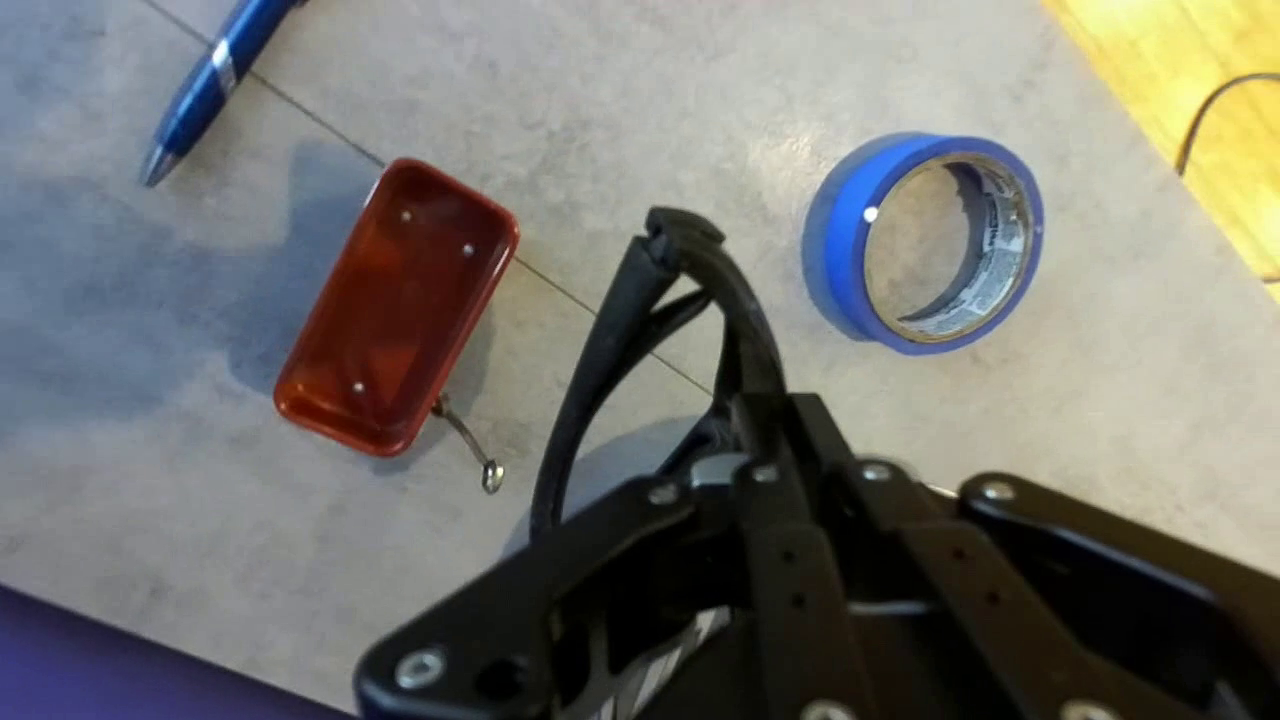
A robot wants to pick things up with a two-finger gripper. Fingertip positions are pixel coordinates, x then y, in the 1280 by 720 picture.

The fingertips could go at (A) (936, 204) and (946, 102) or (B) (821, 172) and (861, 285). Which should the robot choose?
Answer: A

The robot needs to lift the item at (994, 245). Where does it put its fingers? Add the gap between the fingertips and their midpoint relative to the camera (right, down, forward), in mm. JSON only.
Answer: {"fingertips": [[941, 192], [971, 114]], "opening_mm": 34, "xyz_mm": [137, -92, 322]}

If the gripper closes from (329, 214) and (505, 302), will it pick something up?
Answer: Yes

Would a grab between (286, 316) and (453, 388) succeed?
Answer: Yes

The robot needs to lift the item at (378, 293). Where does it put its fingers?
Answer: [[308, 252], [488, 339]]

